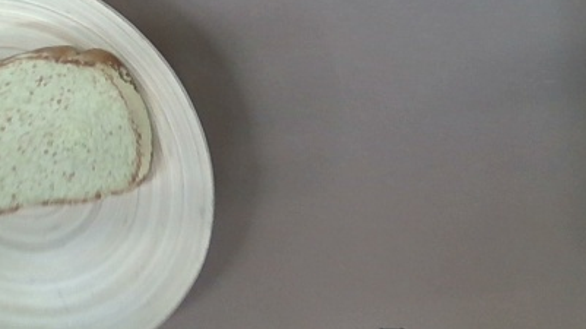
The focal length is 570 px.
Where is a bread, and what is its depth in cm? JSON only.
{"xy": [48, 125], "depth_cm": 38.9}
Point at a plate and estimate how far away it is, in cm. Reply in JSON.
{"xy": [91, 275], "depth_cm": 44.0}
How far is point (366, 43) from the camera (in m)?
0.389
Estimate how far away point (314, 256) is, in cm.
43.8
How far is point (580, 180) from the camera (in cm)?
40.4
